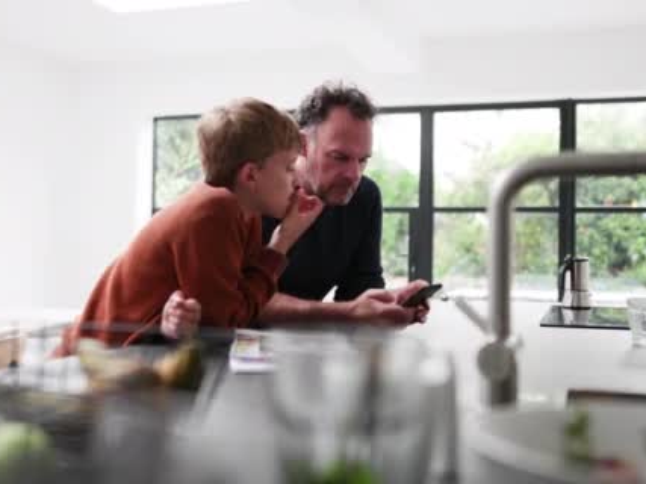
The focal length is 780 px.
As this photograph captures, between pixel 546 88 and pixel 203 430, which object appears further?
pixel 546 88

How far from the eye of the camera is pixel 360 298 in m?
2.03

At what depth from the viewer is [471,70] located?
5.13 metres

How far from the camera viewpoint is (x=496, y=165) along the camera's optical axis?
5.29 m

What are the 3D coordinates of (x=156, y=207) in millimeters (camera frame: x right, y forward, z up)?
(-1314, 6133, 269)

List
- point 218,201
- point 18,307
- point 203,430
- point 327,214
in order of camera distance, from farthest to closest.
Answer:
point 18,307, point 327,214, point 218,201, point 203,430

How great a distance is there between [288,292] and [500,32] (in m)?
3.15

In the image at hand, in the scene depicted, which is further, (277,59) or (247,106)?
(277,59)

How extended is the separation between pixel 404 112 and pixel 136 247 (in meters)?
4.10

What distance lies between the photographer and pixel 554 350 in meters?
1.64

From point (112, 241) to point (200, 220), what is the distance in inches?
185

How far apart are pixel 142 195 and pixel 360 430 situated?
572 centimetres

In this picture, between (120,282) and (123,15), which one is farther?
(123,15)

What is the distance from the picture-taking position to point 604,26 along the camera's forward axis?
4.84m

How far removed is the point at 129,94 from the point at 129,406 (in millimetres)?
5743

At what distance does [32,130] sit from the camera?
577 centimetres

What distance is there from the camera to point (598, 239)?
509cm

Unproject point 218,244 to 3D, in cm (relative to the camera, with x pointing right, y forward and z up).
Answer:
(-20, 153, 0)

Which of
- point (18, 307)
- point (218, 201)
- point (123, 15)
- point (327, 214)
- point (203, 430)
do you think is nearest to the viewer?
point (203, 430)

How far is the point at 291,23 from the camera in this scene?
4832mm

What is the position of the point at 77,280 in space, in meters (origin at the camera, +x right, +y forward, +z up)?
(-1.92, 6.08, -0.30)

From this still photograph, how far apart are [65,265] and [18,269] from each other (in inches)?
18.1

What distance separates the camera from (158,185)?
611 centimetres
